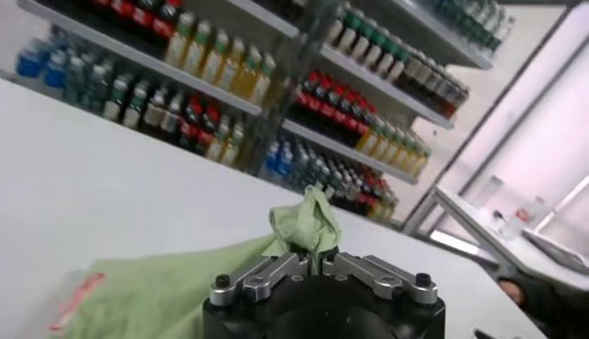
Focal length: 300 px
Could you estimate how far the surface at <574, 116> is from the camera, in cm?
244.9 cm

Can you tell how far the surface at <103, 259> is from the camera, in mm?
281 mm

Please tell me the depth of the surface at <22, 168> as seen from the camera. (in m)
0.320 m

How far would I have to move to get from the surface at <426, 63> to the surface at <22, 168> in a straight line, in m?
1.560 m

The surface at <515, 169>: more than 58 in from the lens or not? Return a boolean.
true

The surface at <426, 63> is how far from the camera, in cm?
145.8 cm

